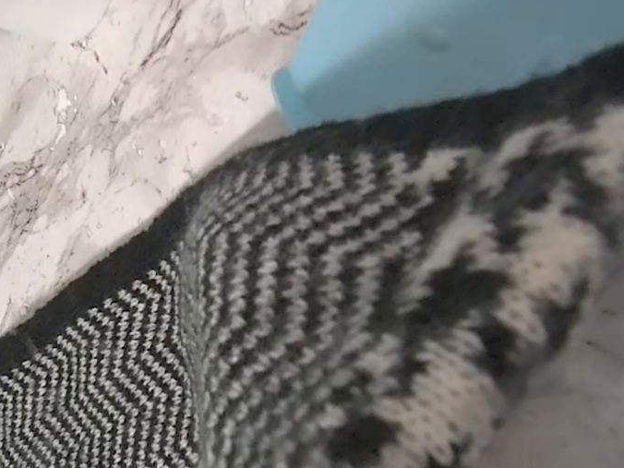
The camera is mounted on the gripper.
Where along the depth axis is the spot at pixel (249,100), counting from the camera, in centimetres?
It's about 25.4 cm away.

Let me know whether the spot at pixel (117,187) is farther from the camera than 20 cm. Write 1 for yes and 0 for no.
1

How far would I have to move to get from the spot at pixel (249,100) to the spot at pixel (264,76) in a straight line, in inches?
roughly 0.4 in

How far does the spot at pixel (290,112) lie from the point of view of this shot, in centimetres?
23.2 cm.

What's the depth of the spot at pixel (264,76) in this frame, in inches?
Approximately 9.9 in.

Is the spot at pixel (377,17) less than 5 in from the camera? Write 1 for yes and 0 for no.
0

